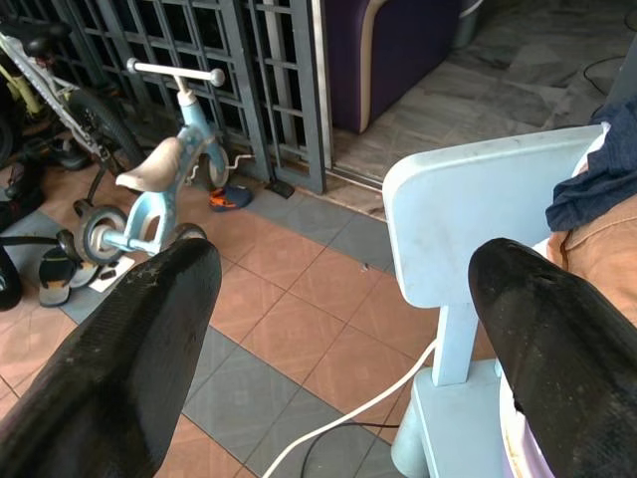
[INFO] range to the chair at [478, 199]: 39cm
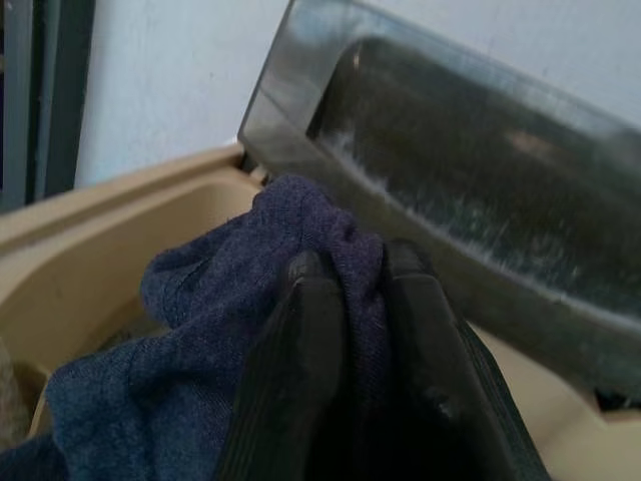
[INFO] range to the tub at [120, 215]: 26cm
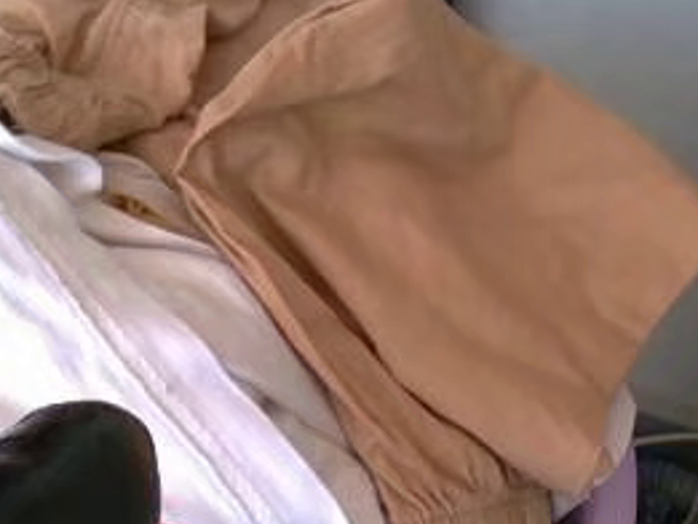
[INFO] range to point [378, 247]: 31cm
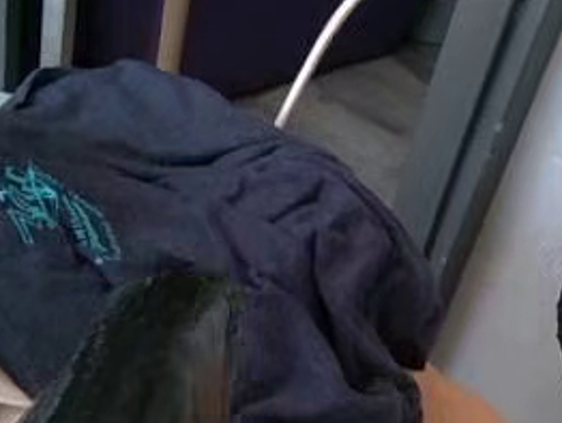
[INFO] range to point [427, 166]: 82cm
